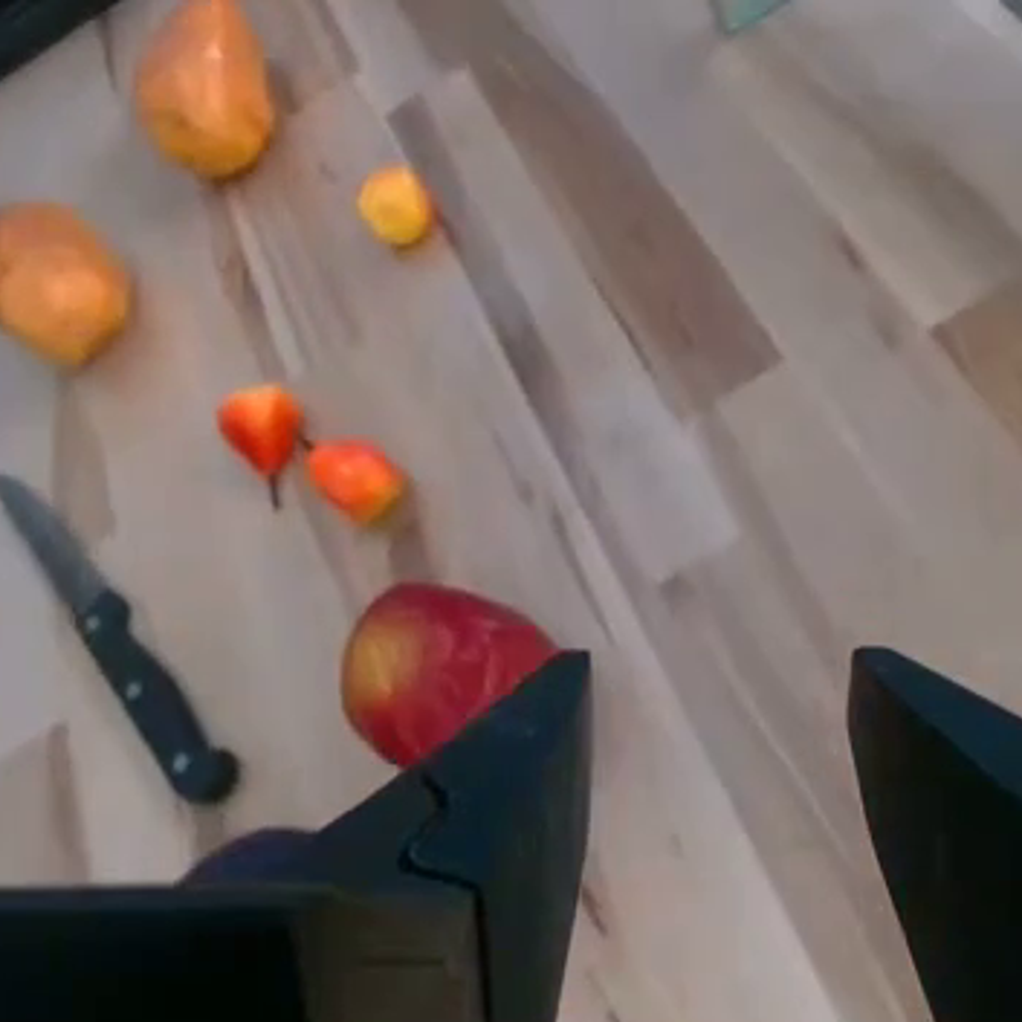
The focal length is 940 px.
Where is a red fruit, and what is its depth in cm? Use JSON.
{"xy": [429, 664], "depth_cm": 26.2}
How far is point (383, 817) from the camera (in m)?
0.066
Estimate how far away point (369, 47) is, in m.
0.464
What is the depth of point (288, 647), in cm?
34.7
